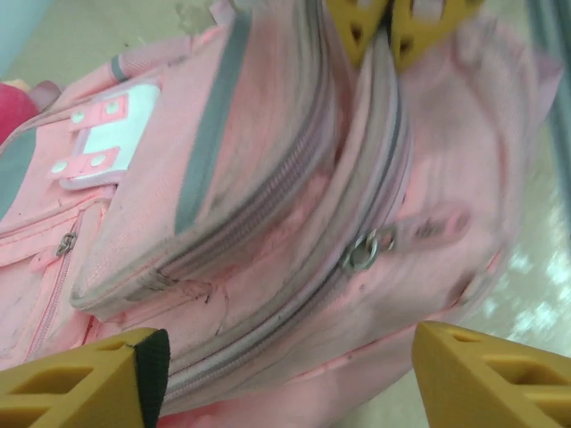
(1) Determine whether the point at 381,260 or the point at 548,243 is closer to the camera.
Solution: The point at 381,260
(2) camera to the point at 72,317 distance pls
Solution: 180 millimetres
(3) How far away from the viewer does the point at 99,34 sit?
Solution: 502 millimetres
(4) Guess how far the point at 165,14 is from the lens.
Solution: 467 millimetres
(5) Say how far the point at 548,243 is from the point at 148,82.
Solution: 301 millimetres
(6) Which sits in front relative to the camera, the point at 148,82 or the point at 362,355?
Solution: The point at 362,355
